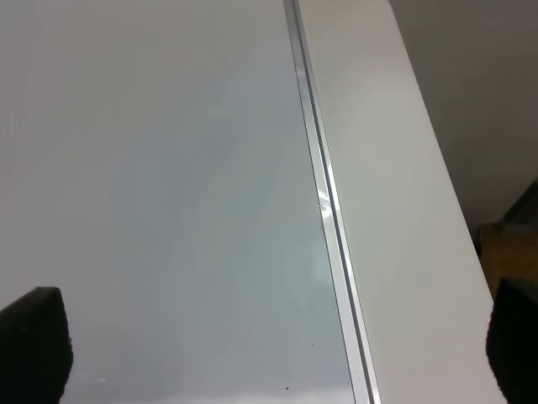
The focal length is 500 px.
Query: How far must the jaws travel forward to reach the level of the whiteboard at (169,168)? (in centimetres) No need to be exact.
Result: Moving straight along its axis, the tool tip reaches the level of the whiteboard at (169,168) after 32 centimetres.
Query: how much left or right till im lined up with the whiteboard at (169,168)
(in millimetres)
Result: The off-center distance of the whiteboard at (169,168) from the gripper centerline is 89 millimetres left.
